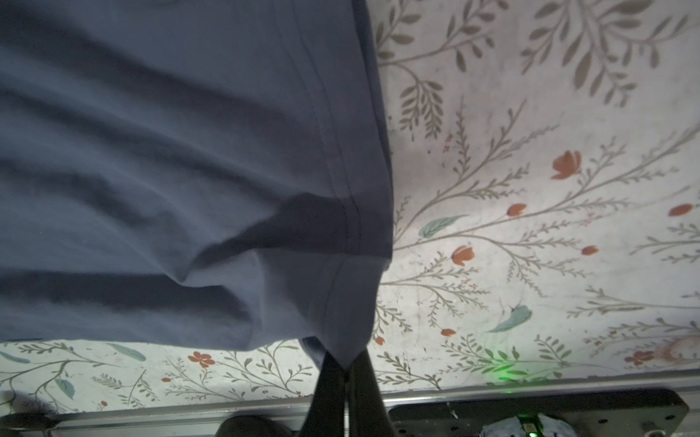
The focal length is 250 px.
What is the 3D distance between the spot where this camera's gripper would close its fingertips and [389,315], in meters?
0.065

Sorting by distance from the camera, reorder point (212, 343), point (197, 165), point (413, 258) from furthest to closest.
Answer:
point (212, 343) → point (413, 258) → point (197, 165)

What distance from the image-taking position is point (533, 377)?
17.4cm

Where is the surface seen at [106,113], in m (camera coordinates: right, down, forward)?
(-0.101, -0.039, 0.102)

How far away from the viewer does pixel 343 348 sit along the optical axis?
0.281 feet

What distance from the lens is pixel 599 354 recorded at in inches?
6.24

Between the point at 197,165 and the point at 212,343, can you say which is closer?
the point at 197,165

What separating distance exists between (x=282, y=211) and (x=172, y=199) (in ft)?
0.167

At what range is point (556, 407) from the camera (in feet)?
0.588

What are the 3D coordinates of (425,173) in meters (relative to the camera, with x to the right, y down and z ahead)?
(0.036, -0.017, 0.111)

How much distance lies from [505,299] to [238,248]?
0.153m

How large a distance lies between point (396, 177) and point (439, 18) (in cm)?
5.6

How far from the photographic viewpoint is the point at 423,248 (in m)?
0.130

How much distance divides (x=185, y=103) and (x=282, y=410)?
0.763ft

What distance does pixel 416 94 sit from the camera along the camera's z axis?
0.318ft

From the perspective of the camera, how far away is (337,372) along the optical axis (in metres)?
0.075

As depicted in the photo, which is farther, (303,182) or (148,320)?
(148,320)

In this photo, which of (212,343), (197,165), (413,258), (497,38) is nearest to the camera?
(497,38)

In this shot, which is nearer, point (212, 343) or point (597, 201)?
point (597, 201)

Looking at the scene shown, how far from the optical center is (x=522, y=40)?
0.286 ft

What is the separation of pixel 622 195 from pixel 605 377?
0.455 ft

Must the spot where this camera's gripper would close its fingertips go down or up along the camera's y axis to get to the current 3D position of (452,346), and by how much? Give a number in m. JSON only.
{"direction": "down", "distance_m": 0.031}

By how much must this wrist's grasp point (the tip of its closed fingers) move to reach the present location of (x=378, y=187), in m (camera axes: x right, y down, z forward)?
(0.014, -0.062, 0.017)

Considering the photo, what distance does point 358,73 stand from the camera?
9.3 centimetres

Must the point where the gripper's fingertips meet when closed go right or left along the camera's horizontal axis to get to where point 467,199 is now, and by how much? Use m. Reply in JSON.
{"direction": "right", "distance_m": 0.056}

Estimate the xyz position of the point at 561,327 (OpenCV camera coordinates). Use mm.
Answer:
(132, 65, 150)

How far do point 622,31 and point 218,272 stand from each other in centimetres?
19.3
